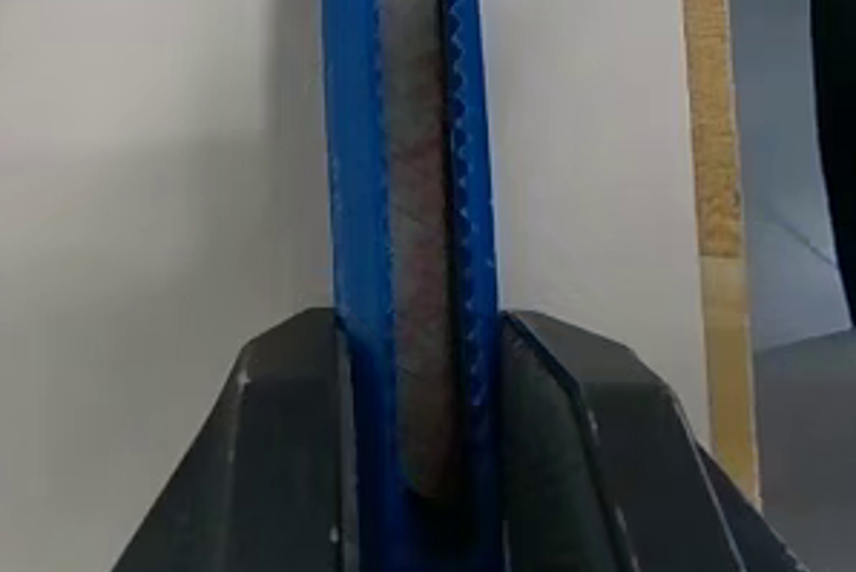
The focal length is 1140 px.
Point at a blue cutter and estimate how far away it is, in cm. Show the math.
Position in the image: (406, 125)
Endpoints: (329, 150), (487, 142)
Size in pixels = √((487 − 329)² + (150 − 142)²) = 158 px
True size ≈ 1.5 cm
Distance = focal length × true size / size in pixels = 1140 × 1.5 / 158 = 10.8 cm
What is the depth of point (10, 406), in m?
0.107
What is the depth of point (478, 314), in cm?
9.7
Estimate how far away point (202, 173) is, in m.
0.115
